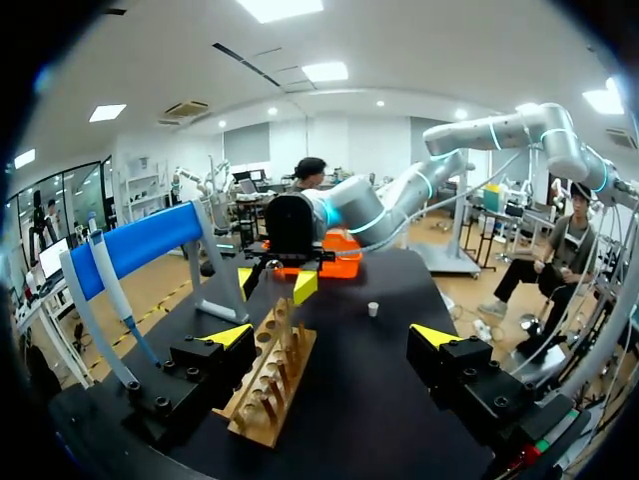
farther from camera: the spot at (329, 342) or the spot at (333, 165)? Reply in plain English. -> The spot at (333, 165) is farther.
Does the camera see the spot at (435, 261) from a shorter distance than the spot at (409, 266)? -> No.
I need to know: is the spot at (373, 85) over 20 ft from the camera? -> No.
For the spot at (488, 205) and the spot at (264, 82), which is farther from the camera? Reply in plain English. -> It would be the spot at (264, 82).
